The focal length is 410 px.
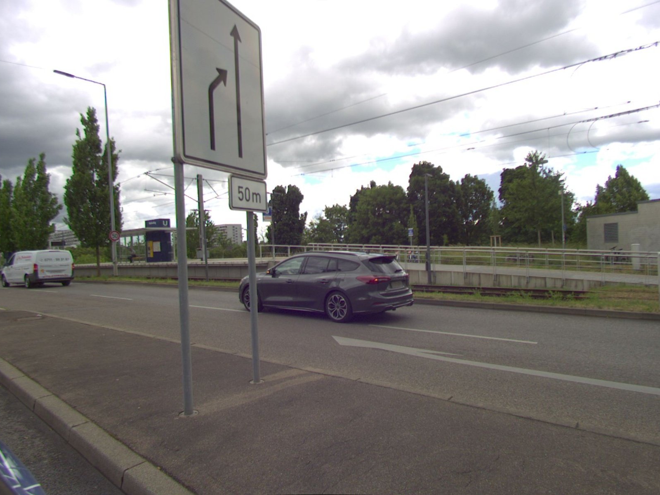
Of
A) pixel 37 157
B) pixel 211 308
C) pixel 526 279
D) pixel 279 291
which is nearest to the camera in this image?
pixel 279 291

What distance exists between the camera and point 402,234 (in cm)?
4285

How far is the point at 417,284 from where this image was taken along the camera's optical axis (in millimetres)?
7733

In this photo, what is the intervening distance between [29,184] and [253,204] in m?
36.7

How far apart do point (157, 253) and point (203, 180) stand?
7996 millimetres

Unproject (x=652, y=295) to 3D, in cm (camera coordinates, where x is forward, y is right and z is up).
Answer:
(1176, 912, -133)

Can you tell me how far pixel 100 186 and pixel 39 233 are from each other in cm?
1093

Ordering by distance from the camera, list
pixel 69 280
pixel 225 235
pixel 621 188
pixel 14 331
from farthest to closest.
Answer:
pixel 225 235
pixel 621 188
pixel 69 280
pixel 14 331

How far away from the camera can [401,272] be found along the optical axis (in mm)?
7763

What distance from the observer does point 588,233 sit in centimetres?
3099

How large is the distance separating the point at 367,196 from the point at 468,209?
11.3 metres

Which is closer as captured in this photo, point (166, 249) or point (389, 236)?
point (166, 249)

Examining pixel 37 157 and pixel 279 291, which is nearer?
pixel 279 291

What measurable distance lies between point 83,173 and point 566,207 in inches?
1316

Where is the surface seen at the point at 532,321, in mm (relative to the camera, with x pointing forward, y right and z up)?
(8190, 4000, -1420)

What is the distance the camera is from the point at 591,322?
7911 millimetres

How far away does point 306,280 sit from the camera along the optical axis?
8956 mm

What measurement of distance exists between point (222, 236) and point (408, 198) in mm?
22746

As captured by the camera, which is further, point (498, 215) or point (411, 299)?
point (498, 215)

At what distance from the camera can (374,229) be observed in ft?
142

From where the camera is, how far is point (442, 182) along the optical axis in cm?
4416

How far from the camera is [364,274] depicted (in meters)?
8.13

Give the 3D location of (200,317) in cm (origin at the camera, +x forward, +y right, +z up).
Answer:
(976, -307, -161)
